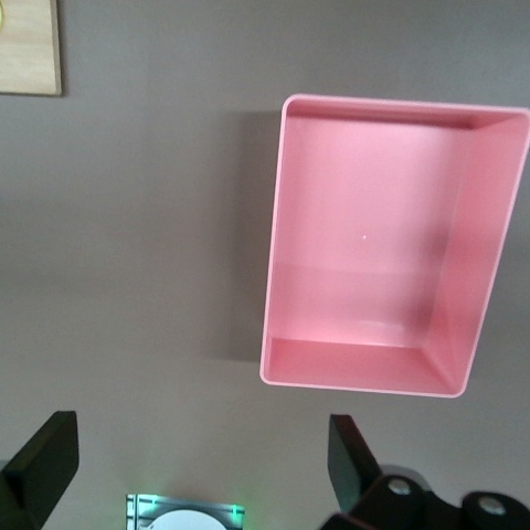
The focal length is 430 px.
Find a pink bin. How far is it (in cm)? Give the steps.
Location: (395, 192)
Edges: (271, 235), (499, 254)
Apparent span = sqrt((499 - 271)^2 + (254 - 235)^2) = 229 px
Real span ≈ 25.5 cm
Depth = focal length * real span / apparent span = 430 * 25.5 / 229 = 47.9 cm
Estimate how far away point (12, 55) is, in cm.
48.9
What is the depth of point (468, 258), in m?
0.496
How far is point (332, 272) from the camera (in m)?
0.560
